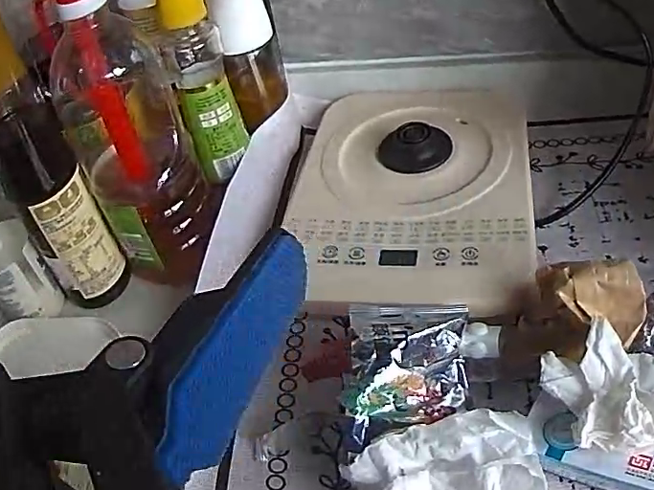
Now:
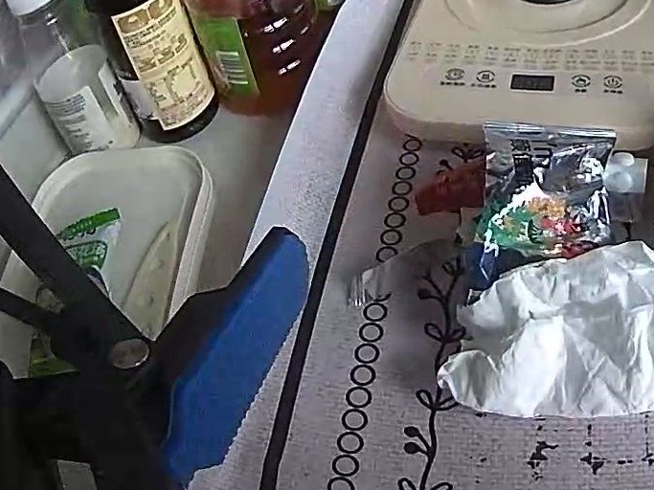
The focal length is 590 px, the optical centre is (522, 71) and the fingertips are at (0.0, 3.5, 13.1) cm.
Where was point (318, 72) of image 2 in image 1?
[211, 252]
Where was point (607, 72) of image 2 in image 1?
[465, 243]
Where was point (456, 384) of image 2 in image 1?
out of view
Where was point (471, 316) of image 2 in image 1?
[350, 474]
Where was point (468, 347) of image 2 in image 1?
out of view
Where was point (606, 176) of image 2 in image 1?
[462, 346]
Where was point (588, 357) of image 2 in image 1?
out of view
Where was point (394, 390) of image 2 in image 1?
out of view
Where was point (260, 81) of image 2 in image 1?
[164, 259]
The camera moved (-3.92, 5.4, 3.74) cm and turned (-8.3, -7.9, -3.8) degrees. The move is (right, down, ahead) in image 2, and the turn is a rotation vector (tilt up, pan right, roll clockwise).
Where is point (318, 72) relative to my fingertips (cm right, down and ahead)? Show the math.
Match in image 1: (211, 252)
Lens distortion: too large to triangulate
Depth ≈ 32.9 cm
Right of the camera ≈ -11.9 cm
Down from the camera ≈ 0.0 cm
Offset = (right, down, depth) - fingertips = (-11.9, 0.0, 32.9) - (0.0, 3.5, 13.1) = (-11.9, -3.5, 19.8) cm
Between the fingers? no
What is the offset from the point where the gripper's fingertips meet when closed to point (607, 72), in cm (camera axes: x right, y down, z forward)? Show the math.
Match in image 1: (465, 243)
Lens distortion: too large to triangulate
Depth ≈ 33.5 cm
Right of the camera = (x - centre x) · depth / focal length = (607 - 522) · 33.5 / 590 = 4.8 cm
Down from the camera = (y - centre y) · depth / focal length = (72 - 71) · 33.5 / 590 = 0.1 cm
Offset = (right, down, depth) - fingertips = (4.8, 0.1, 33.5) - (0.0, 3.5, 13.1) = (4.8, -3.4, 20.4) cm
Between the fingers? no
